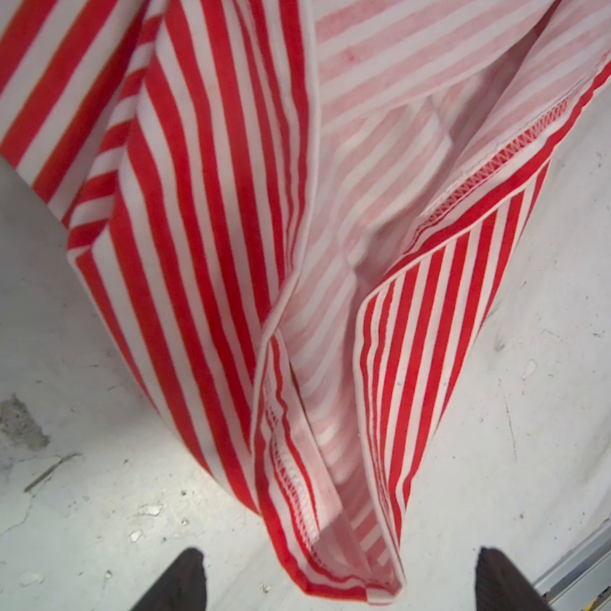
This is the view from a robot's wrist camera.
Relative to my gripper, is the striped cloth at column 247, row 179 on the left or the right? Easy: left.
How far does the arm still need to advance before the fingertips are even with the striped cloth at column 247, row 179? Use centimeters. 7.3 cm or so.
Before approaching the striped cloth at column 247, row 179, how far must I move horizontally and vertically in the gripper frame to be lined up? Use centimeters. The gripper should go 2.9 cm to the left and 7.0 cm up.
